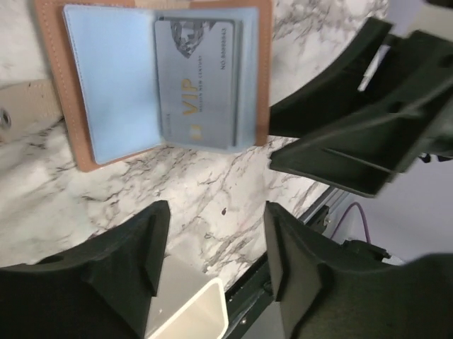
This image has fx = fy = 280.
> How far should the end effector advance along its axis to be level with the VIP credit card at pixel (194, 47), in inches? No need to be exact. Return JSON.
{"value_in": 4}
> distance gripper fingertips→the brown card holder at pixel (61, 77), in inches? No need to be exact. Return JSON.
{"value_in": 5}
